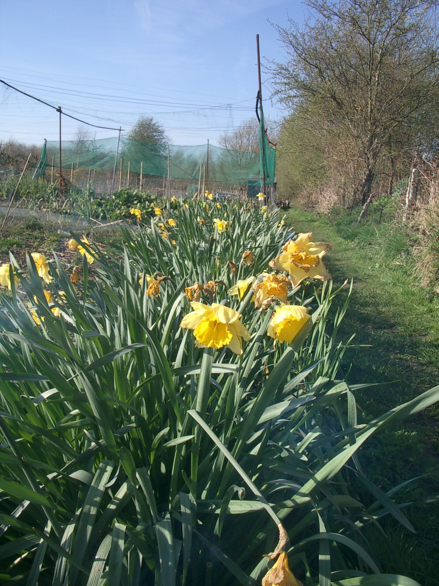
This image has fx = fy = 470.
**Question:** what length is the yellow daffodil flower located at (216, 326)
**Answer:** 3.6 in

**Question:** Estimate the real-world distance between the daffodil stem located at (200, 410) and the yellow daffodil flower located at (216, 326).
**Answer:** 4.7 in

